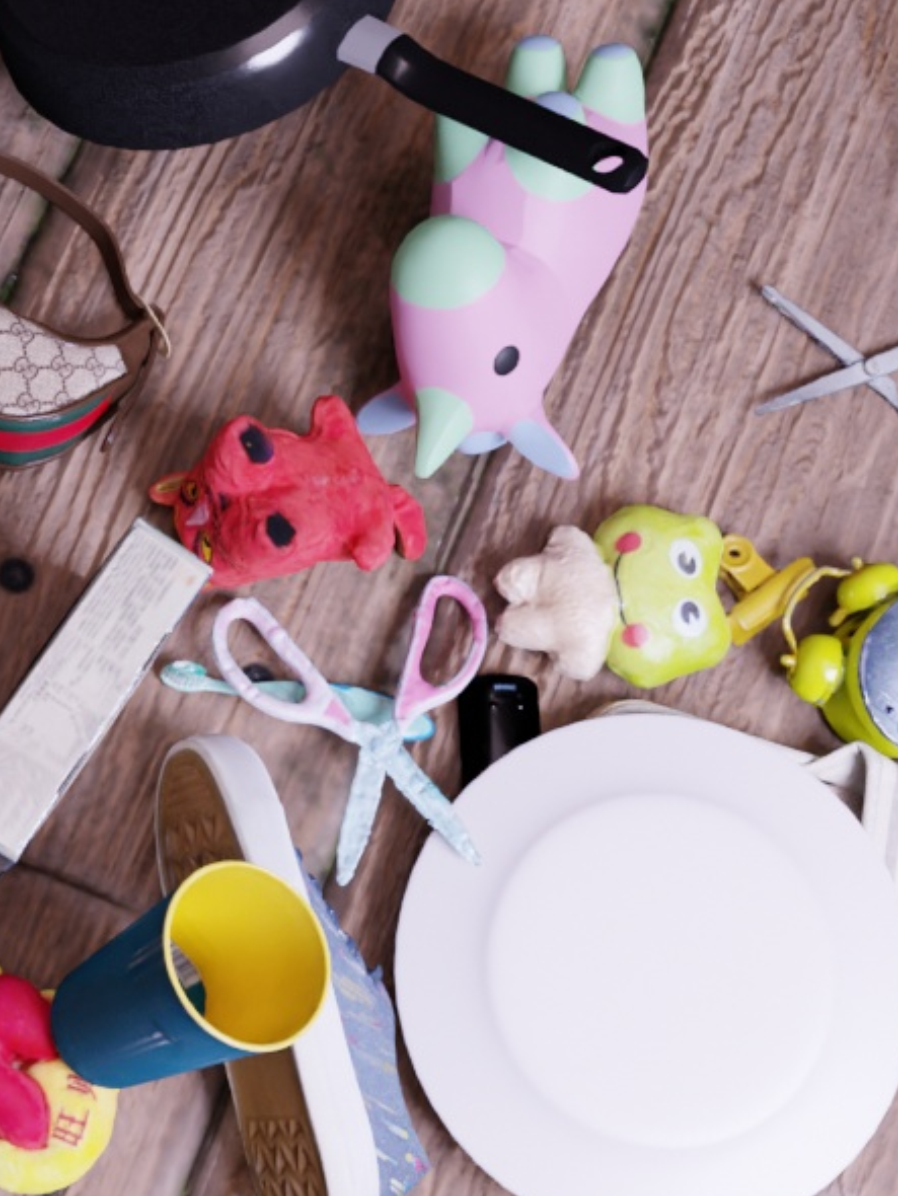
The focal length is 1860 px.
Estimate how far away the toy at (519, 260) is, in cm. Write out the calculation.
Edge pixels: (539, 36), (433, 474)
Physical span parallel to the image plane ≈ 21.8 cm
Apparent span = √((539 − 433)² + (474 − 36)²) = 451 px
Distance from the camera = focal length × physical span / apparent span = 1860 × 21.8 / 451 = 89.9 cm
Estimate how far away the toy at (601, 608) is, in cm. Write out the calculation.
Edge pixels: (496, 630), (735, 630)
Physical span parallel to the image plane ≈ 11.7 cm
Apparent span = 735 − 496 = 239 px
Distance from the camera = focal length × physical span / apparent span = 1860 × 11.7 / 239 = 91.1 cm
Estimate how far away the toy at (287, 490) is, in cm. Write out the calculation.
Edge pixels: (184, 546), (409, 492)
Physical span parallel to the image plane ≈ 11.1 cm
Apparent span = √((409 − 184)² + (546 − 492)²) = 231 px
Distance from the camera = focal length × physical span / apparent span = 1860 × 11.1 / 231 = 89.4 cm
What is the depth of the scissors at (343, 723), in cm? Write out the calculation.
Edge pixels: (457, 579), (459, 856)
Physical span parallel to the image plane ≈ 13.0 cm
Apparent span = √((459 − 457)² + (856 − 579)²) = 277 px
Distance from the camera = focal length × physical span / apparent span = 1860 × 13.0 / 277 = 87.3 cm
